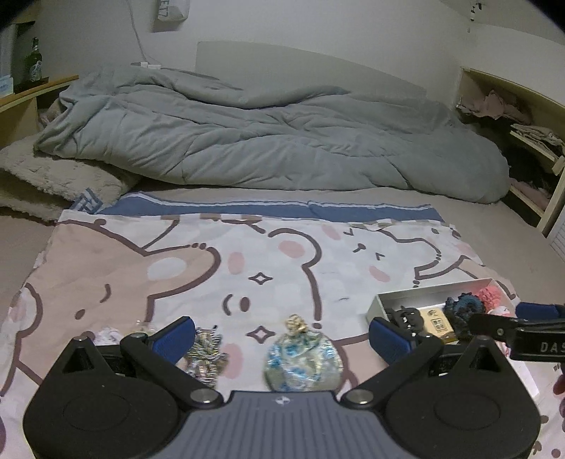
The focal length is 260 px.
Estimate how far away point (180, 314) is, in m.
0.348
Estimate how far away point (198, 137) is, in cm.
60.5
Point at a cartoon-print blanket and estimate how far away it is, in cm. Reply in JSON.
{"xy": [198, 268], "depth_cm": 41.5}
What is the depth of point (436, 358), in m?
0.077
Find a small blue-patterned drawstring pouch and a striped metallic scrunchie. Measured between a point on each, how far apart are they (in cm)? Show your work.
Small blue-patterned drawstring pouch: at (303, 358), depth ≈ 29.6 cm
Striped metallic scrunchie: at (206, 351), depth ≈ 27.5 cm
Difference across the image ≈ 11.1 cm
Depth difference = 29.6 - 27.5 = 2.1 cm
Total distance = √(difference across the image² + depth difference²) = √(11.1² + 2.1²) = 11.3 cm
